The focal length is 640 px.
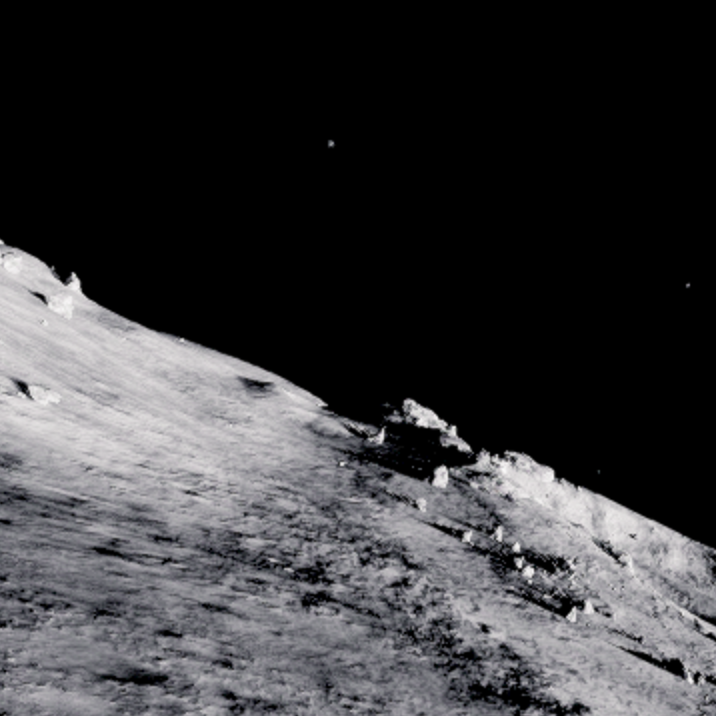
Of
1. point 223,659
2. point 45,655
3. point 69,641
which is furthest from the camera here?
point 223,659

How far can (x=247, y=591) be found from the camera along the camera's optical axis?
642 inches

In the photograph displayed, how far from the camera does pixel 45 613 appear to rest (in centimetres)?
844

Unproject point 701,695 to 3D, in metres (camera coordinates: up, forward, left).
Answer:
(-18.89, 33.21, -19.10)

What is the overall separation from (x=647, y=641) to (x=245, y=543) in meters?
36.5

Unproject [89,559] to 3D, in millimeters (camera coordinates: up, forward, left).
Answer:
(-4214, 12705, 5526)

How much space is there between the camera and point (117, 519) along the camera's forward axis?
19.3m

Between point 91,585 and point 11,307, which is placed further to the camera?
point 11,307

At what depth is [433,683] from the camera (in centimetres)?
1478

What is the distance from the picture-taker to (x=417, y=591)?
97.3ft

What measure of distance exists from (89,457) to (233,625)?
59.8ft

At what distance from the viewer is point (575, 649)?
103ft

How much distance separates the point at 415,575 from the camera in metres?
33.9

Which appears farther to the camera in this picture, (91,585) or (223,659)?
(91,585)

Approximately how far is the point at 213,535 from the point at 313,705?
49.8 ft

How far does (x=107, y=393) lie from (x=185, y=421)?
1107 centimetres

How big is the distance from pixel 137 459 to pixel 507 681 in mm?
21870

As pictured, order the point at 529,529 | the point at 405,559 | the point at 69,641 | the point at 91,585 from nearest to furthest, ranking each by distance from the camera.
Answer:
the point at 69,641, the point at 91,585, the point at 405,559, the point at 529,529

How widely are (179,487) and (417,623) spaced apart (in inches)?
550

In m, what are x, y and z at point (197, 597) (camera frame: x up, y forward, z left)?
(-5.30, 13.37, 3.51)

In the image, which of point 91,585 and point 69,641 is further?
point 91,585

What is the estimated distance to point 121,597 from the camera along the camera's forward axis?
10849mm

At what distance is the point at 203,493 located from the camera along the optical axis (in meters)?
32.1
